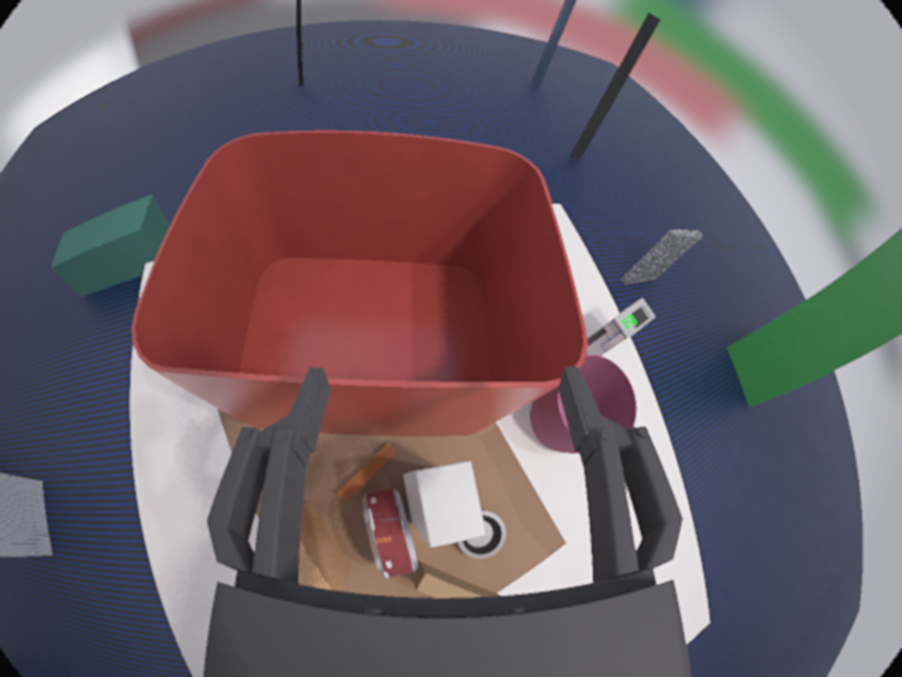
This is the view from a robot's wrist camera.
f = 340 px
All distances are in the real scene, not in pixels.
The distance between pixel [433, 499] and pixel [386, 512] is 2.7 inches.
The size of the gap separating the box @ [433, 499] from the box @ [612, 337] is 9.8 inches.
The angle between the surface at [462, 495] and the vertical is 90 deg.
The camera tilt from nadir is 27 deg.
